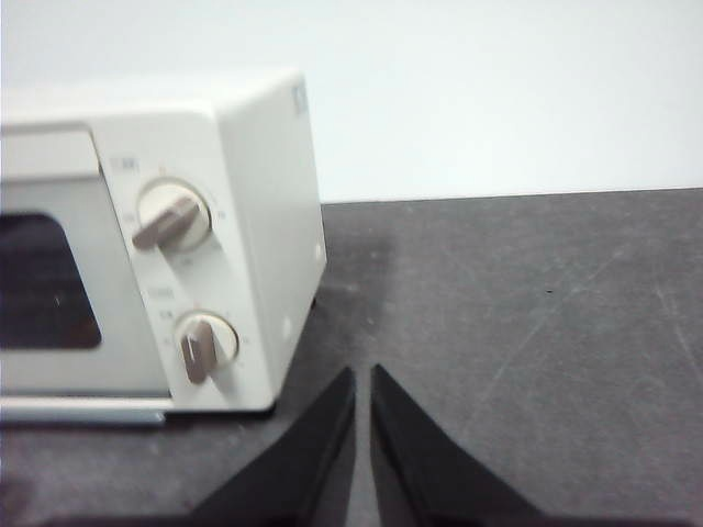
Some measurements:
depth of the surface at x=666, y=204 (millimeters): 649
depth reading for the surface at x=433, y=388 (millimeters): 351
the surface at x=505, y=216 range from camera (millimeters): 646
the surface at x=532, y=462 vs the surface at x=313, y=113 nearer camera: surface at x=532, y=462
